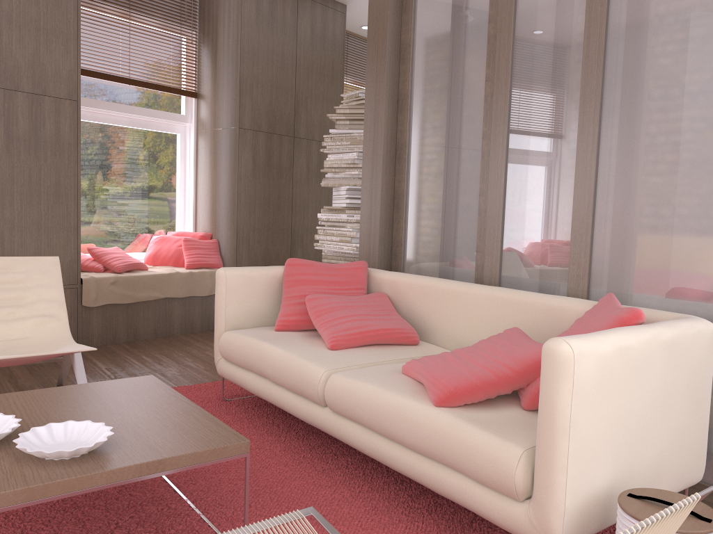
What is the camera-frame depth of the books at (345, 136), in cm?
515.0
